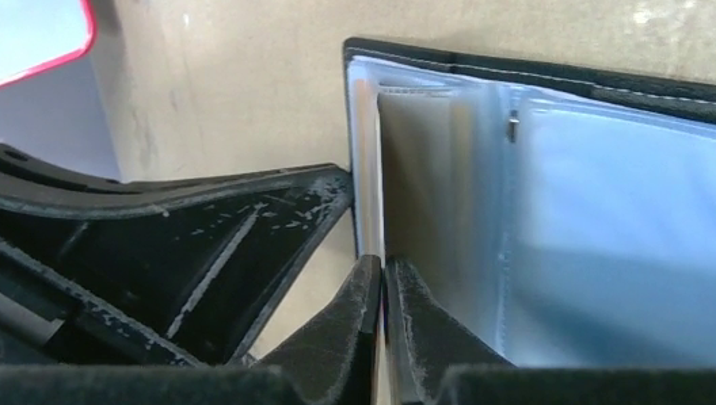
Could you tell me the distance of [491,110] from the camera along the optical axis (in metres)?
0.14

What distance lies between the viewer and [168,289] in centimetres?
18.8

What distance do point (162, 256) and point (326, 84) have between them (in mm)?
84

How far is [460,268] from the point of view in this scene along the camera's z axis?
16.8 centimetres

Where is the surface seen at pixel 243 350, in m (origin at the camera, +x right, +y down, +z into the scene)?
(-0.037, 0.048, 0.194)

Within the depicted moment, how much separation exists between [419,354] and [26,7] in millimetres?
534

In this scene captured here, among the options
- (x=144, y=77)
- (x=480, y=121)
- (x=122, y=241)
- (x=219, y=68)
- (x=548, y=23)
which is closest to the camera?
(x=548, y=23)

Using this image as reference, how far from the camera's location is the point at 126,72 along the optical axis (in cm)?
52.2

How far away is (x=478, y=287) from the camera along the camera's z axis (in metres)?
0.17

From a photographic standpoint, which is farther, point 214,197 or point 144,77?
point 144,77

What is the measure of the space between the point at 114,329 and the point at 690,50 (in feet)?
0.54

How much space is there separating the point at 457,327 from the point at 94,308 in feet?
0.41

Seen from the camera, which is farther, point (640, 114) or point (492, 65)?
point (492, 65)

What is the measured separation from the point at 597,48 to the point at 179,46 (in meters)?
0.30

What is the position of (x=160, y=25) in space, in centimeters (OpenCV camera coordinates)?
(-12.8, -11.5, 38.9)

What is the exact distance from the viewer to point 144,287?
186 mm

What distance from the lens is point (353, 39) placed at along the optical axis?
191mm

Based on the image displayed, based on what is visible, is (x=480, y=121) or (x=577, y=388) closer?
(x=577, y=388)

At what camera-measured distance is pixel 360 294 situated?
0.11m

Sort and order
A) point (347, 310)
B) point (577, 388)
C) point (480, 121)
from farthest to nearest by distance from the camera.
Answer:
point (480, 121), point (347, 310), point (577, 388)

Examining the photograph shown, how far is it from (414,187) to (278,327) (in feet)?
0.63

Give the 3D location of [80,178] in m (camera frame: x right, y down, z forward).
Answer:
(-0.092, -0.008, 0.201)

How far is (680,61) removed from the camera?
0.10m
